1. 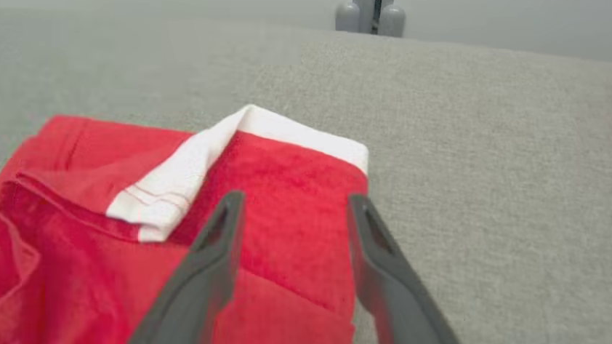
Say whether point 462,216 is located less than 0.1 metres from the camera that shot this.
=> no
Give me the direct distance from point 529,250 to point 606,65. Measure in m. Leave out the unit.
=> 0.215
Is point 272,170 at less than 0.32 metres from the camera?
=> yes
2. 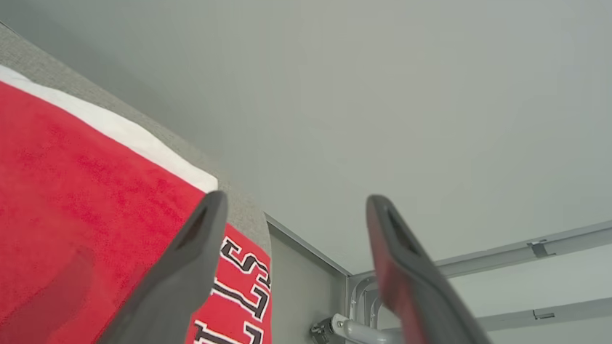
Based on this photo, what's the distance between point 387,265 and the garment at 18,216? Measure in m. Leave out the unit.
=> 0.166
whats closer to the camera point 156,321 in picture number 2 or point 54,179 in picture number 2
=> point 156,321 in picture number 2
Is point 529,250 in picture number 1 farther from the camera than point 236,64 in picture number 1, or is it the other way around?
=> point 236,64 in picture number 1
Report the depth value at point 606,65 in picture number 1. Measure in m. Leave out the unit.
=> 0.290
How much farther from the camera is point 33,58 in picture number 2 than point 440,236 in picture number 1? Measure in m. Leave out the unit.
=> 0.042
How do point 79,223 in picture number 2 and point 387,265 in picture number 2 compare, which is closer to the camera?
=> point 387,265 in picture number 2
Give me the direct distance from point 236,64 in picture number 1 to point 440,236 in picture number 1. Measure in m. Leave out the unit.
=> 0.206
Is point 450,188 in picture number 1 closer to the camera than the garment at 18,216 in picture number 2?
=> no
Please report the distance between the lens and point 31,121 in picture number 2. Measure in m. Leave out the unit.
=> 0.174
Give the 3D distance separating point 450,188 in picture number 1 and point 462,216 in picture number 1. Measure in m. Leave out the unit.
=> 0.019
